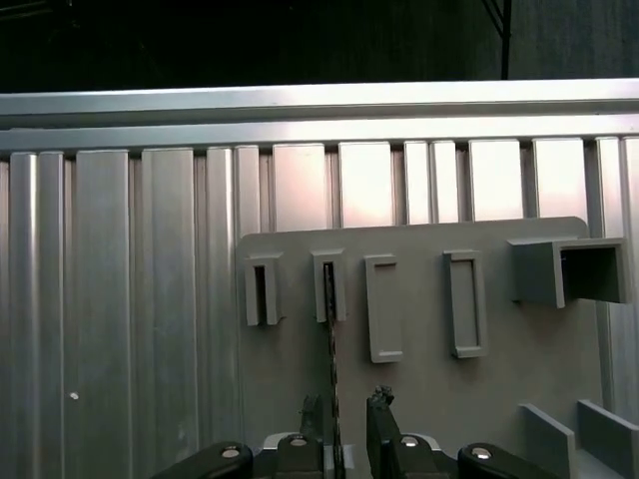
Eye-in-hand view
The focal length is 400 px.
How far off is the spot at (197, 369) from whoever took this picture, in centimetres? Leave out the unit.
23.3
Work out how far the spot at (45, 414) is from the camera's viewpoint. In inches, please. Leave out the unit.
9.1
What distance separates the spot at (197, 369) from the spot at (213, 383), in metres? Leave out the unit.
0.013
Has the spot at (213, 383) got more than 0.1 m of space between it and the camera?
yes
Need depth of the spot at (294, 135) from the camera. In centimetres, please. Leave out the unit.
23.9
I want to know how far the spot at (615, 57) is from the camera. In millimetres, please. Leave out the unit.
1122
